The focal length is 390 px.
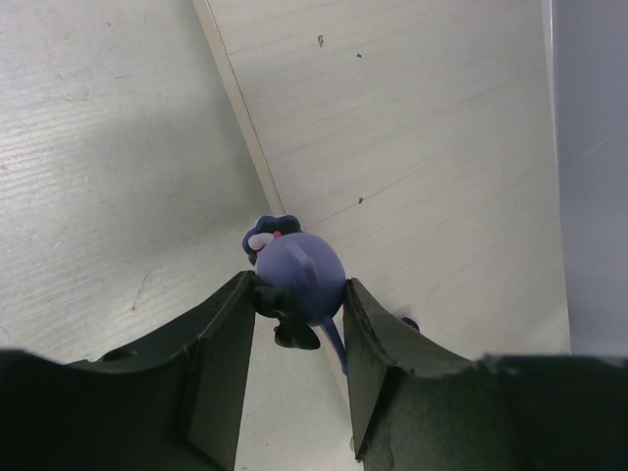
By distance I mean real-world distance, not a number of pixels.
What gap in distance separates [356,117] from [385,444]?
147mm

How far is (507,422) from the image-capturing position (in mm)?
31

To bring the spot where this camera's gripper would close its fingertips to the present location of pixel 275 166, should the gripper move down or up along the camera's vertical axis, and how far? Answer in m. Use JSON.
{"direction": "up", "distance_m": 0.049}

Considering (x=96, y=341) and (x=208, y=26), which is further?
(x=96, y=341)

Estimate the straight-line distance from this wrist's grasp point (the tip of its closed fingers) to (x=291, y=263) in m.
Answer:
0.018

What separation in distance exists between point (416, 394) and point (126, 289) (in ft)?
0.651

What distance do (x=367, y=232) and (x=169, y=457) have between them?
14.7cm

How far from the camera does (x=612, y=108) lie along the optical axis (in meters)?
0.366

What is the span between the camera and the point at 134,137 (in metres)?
0.196

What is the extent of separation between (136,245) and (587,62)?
0.427 metres

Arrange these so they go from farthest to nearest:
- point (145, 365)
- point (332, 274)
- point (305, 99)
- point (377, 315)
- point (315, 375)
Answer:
1. point (315, 375)
2. point (305, 99)
3. point (332, 274)
4. point (377, 315)
5. point (145, 365)

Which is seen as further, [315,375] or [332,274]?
[315,375]

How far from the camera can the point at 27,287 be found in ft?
0.613

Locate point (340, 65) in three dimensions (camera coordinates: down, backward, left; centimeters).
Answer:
(-7.8, -17.1, -1.3)

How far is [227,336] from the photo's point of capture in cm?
9.6

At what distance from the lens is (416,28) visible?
0.616ft

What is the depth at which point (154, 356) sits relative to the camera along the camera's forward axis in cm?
7.2

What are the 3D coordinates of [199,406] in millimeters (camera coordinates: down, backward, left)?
(32, -74, 22)

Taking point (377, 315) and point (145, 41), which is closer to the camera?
point (377, 315)

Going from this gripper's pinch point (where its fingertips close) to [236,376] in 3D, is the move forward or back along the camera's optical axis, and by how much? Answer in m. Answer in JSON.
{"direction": "back", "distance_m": 0.039}

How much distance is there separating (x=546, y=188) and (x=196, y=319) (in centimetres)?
26.0

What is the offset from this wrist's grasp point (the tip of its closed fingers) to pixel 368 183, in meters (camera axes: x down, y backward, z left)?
(-0.045, -0.042, -0.033)

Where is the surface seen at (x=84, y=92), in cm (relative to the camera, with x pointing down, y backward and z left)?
(-7.0, -18.2, 10.8)

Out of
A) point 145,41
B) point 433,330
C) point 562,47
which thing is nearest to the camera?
point 145,41

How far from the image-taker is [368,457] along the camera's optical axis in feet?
0.271

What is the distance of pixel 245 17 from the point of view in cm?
14.8

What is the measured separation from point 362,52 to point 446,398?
0.168 meters
